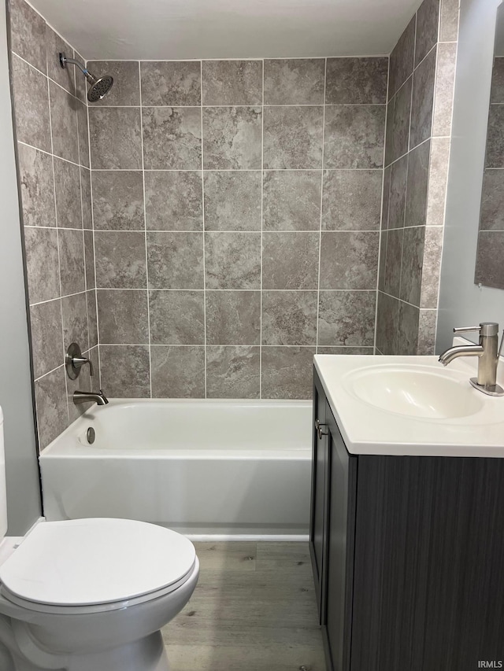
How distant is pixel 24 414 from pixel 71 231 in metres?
0.99

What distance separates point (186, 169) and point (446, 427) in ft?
7.25

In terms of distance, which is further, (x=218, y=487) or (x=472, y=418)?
(x=218, y=487)

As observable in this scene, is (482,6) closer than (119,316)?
Yes

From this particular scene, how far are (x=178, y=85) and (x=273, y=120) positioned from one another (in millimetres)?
555

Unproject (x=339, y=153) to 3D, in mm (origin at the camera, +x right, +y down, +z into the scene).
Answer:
(487, -1013, 2738)

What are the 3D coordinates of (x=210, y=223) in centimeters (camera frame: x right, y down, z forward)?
(-24, -64, 282)

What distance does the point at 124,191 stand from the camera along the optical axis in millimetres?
2809

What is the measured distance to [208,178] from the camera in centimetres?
278

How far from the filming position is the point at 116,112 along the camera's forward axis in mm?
2738

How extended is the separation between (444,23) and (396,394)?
1435 mm

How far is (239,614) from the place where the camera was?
183 cm

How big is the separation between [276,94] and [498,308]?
5.80 ft

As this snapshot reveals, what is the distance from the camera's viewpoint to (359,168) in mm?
2746

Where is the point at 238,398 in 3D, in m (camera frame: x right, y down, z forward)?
(-0.08, 0.38, 3.00)

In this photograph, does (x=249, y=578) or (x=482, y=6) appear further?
(x=249, y=578)

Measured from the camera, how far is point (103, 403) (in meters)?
2.57

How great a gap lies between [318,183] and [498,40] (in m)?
1.26

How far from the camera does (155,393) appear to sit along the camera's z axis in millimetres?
3012

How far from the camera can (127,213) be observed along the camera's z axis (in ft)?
9.28

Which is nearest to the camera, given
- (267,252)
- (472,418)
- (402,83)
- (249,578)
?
(472,418)

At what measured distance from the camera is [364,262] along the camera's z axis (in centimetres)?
284

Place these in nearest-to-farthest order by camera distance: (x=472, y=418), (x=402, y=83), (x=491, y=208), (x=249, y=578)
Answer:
(x=472, y=418) < (x=491, y=208) < (x=249, y=578) < (x=402, y=83)
